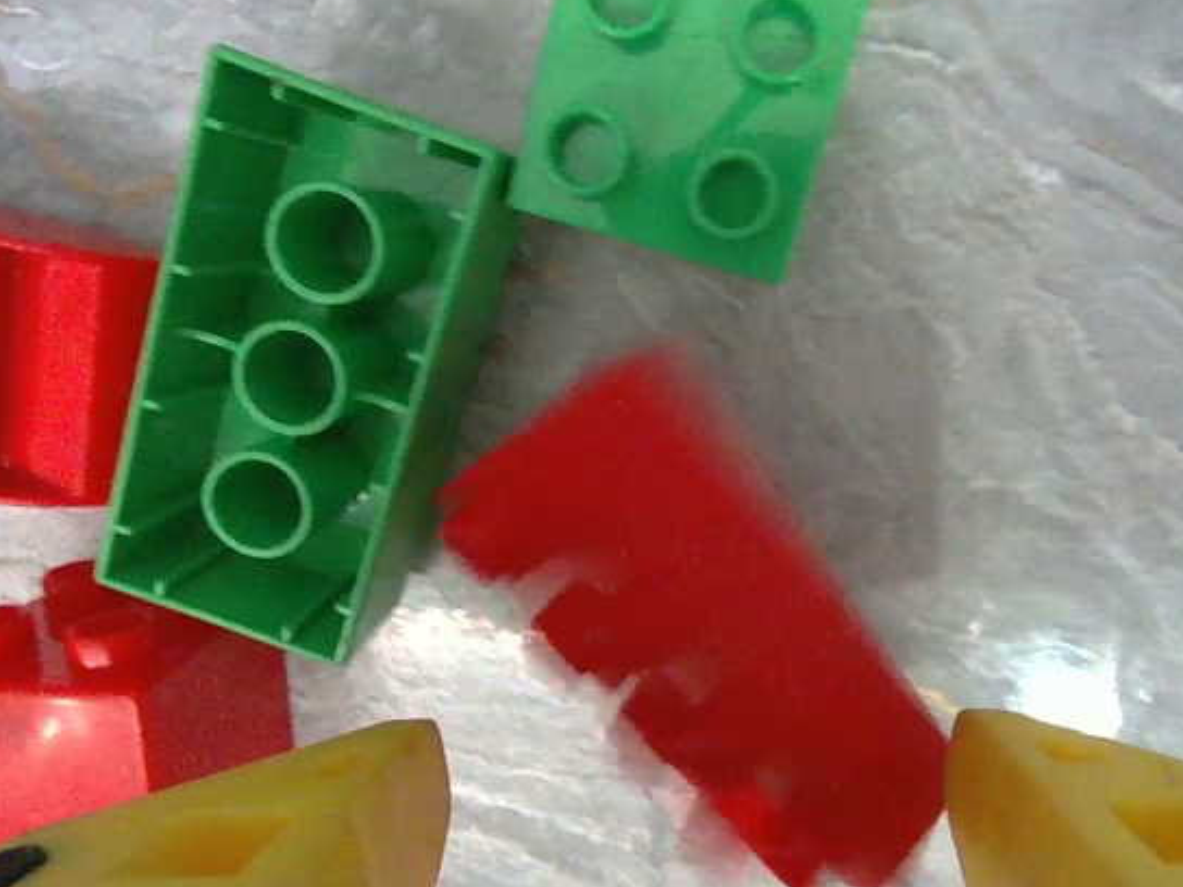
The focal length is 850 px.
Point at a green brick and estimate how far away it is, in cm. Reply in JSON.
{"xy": [703, 31], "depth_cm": 8.8}
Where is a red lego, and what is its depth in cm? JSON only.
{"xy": [125, 696], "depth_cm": 9.4}
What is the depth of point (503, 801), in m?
0.131
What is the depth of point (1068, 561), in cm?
11.9
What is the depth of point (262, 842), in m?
0.071
